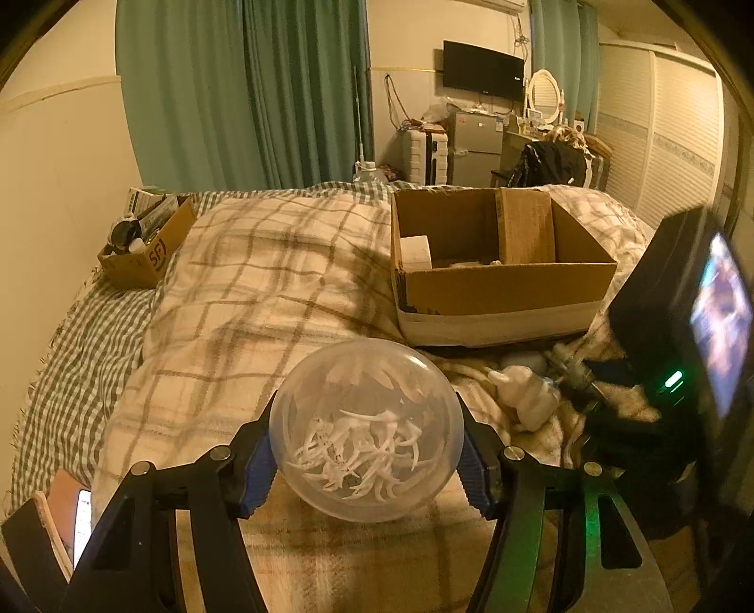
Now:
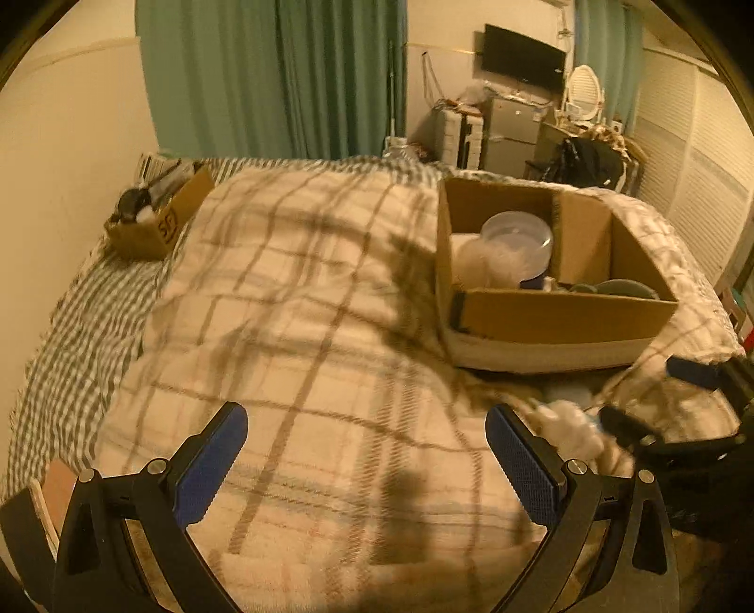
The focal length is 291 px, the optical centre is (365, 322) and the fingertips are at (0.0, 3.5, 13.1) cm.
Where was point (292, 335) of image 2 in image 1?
[271, 324]
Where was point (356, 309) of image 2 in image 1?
[322, 302]
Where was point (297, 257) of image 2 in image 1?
[273, 270]
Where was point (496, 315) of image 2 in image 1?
[436, 293]
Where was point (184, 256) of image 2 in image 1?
[177, 276]
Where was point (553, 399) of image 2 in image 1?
[506, 366]
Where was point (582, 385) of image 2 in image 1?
[536, 354]
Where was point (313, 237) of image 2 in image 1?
[286, 253]
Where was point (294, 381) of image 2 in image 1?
[274, 358]
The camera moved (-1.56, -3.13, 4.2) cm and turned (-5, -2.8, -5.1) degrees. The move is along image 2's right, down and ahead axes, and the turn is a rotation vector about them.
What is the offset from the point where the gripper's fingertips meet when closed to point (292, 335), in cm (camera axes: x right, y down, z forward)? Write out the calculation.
Match in image 1: (271, 324)
Lens distortion: small
Without the rotation = (271, 324) rotated by (5, 2.8, 5.1) degrees = (287, 291)
Shift in y = 291 - 335 = -44 px
Pixels from centre = 291 - 322 = -31 px
Depth = (focal length × move down - pixels from centre × move ahead) / shift = (291 × (-3.13) - (-31) × 4.2) / (-44) = (-910.83 - (-130.2)) / (-44) = -780.63 / (-44) = 17.7 cm
Right of the camera = (x - centre x) × depth / focal length = (292 - 365) × 17.7 / 291 = -4.4 cm
Down from the camera = (y - centre y) × depth / focal length = (335 - 322) × 17.7 / 291 = 0.8 cm
Offset = (right, down, depth) - fingertips = (-4.4, 0.8, 17.7) - (0.0, 3.5, 13.1) = (-4.4, -2.7, 4.6) cm
Between the fingers? no
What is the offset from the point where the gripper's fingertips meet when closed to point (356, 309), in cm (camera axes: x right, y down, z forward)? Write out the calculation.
Match in image 1: (322, 302)
Lens distortion: small
Without the rotation = (322, 302) rotated by (5, 2.8, 5.1) degrees = (339, 273)
Shift in y = 273 - 309 = -36 px
Pixels from centre = 273 - 322 = -49 px
Depth = (focal length × move down - pixels from centre × move ahead) / shift = (291 × (-3.13) - (-49) × 4.2) / (-36) = (-910.83 - (-205.8)) / (-36) = -705.03 / (-36) = 19.6 cm
Right of the camera = (x - centre x) × depth / focal length = (356 - 365) × 19.6 / 291 = -0.6 cm
Down from the camera = (y - centre y) × depth / focal length = (309 - 322) × 19.6 / 291 = -0.9 cm
Offset = (right, down, depth) - fingertips = (-0.6, -0.9, 19.6) - (0.0, 3.5, 13.1) = (-0.6, -4.4, 6.5) cm
Between the fingers? no
